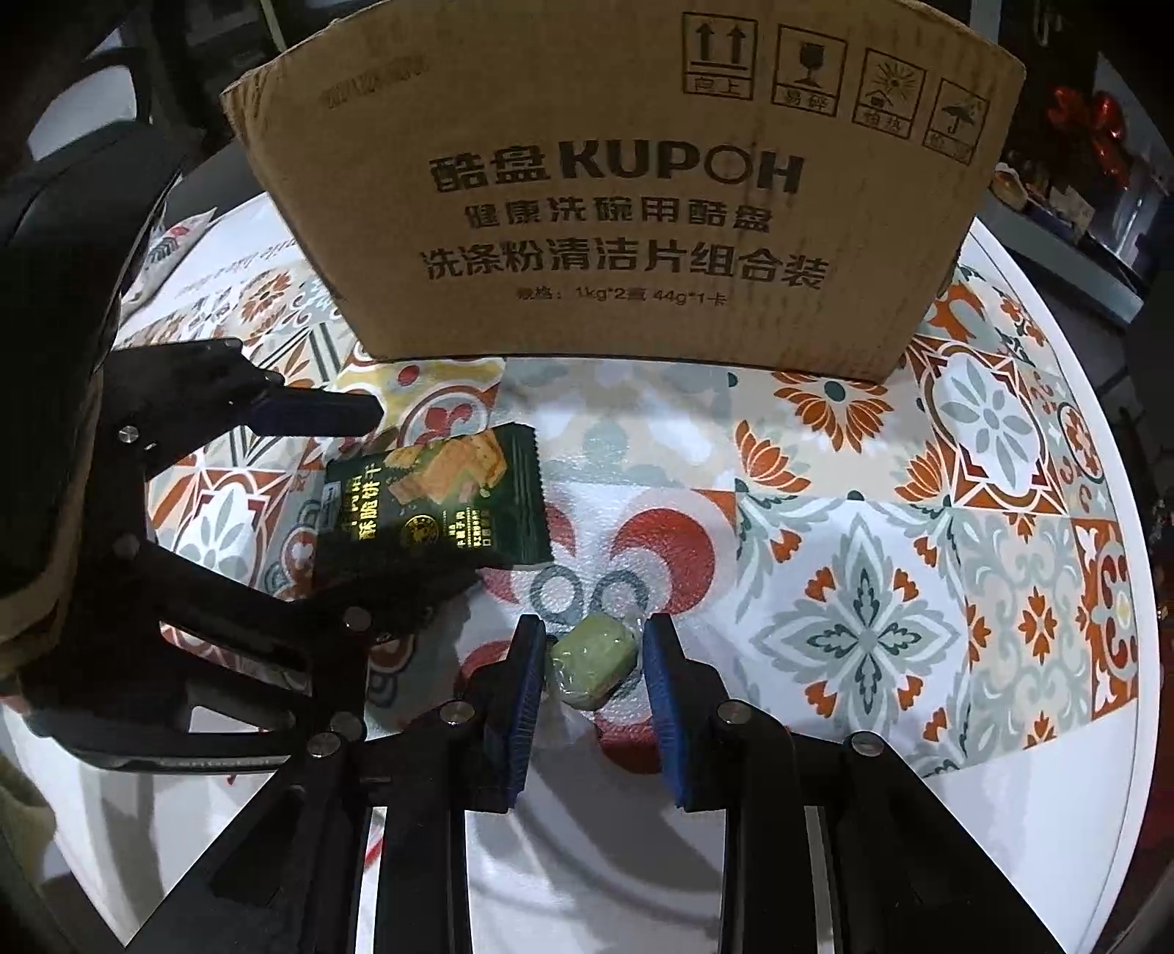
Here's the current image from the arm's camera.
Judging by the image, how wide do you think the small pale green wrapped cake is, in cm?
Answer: 2.8 cm
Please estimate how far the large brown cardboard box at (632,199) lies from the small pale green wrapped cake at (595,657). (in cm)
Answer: 12.8 cm
